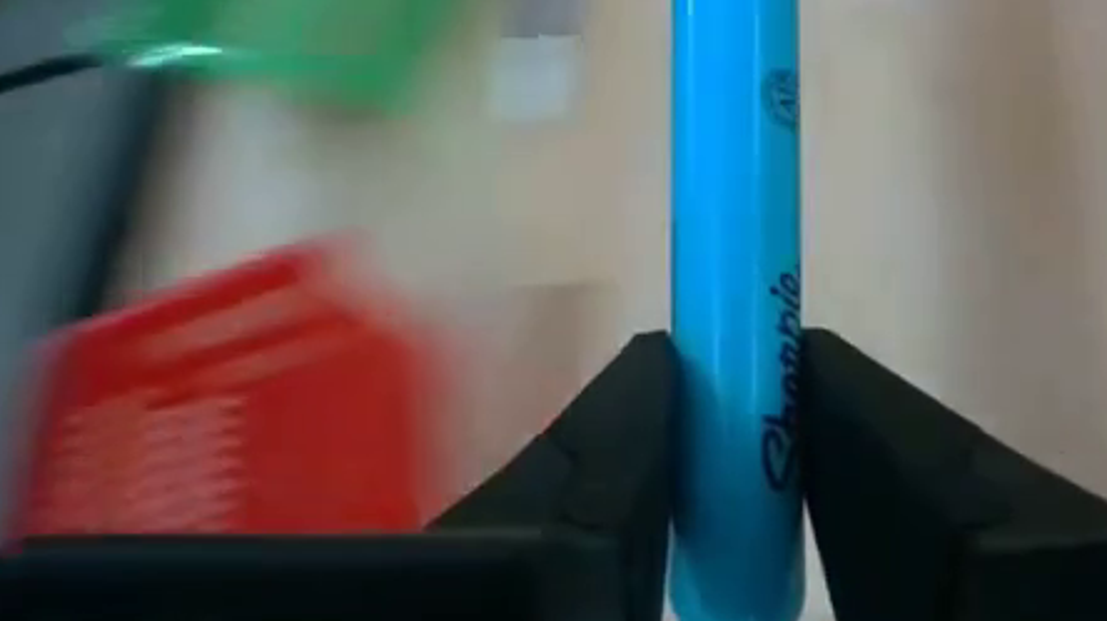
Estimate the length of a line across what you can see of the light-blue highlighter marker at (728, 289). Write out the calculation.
Actual size ≈ 1.5 cm
Opposite edges: (671, 289), (799, 289)
Size in pixels = 799 - 671 = 128 px
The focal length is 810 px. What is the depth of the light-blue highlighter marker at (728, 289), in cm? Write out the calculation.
Distance = focal length × actual size / size in pixels = 810 × 1.5 / 128 = 9.5 cm
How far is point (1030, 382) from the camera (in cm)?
18.3
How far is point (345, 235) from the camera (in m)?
0.292
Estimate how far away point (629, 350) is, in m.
0.100
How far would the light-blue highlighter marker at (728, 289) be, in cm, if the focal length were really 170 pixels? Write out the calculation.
Distance = focal length × actual size / size in pixels = 170 × 1.5 / 128 = 2.0 cm
